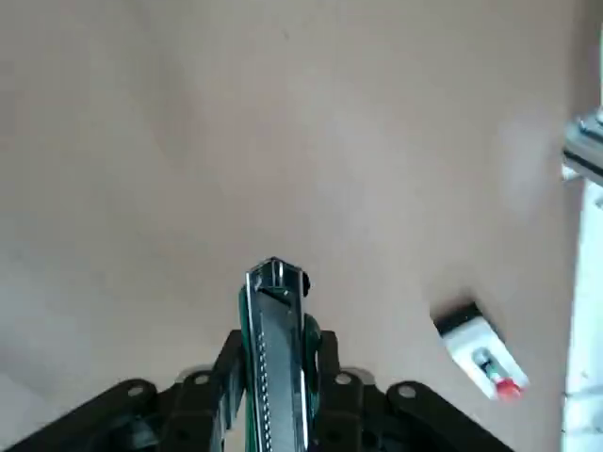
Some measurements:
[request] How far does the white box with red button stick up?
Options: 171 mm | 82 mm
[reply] 82 mm
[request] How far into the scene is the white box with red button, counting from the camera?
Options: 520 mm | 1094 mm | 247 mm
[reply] 520 mm
